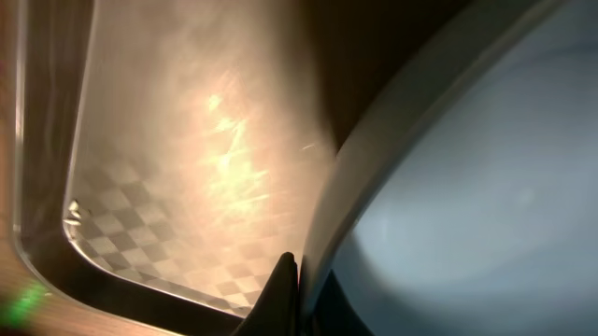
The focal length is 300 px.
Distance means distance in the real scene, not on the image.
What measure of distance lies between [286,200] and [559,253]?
0.131 m

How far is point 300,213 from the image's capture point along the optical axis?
0.145 meters

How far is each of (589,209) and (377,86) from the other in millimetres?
111

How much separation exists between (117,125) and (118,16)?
4.2cm

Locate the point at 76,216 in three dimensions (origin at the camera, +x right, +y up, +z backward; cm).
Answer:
(-10.9, -2.5, -14.9)

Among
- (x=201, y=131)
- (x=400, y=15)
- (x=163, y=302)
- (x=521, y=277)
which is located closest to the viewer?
(x=400, y=15)

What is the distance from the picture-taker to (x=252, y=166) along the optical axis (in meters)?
0.132

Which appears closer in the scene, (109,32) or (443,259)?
(109,32)

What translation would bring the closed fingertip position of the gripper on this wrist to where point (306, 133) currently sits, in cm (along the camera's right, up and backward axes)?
(0.4, 4.8, -2.8)

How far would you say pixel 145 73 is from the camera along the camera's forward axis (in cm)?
11.2

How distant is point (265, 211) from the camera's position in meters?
0.145

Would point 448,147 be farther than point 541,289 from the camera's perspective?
No

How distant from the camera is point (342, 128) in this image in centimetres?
12.1

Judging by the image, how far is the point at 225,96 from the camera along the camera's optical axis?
0.380 feet

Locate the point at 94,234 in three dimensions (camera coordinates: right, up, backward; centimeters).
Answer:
(-10.5, -3.5, -15.6)

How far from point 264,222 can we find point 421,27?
105mm

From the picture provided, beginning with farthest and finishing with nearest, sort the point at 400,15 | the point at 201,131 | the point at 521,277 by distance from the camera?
the point at 521,277 → the point at 201,131 → the point at 400,15

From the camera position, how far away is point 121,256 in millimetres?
164

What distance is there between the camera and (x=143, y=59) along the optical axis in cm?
10.9

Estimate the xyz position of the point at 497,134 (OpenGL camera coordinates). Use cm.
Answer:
(7.8, 1.2, -11.6)

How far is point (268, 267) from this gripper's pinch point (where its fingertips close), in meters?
0.074

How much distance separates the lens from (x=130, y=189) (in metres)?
0.140

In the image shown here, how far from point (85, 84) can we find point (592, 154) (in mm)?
201

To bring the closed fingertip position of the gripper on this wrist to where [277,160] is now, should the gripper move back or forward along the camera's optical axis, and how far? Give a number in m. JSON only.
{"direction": "forward", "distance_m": 0.035}

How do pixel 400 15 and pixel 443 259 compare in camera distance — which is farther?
pixel 443 259

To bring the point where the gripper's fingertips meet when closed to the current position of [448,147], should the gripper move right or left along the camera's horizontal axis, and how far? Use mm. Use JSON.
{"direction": "right", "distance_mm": 59}

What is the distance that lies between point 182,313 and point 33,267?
0.080 m
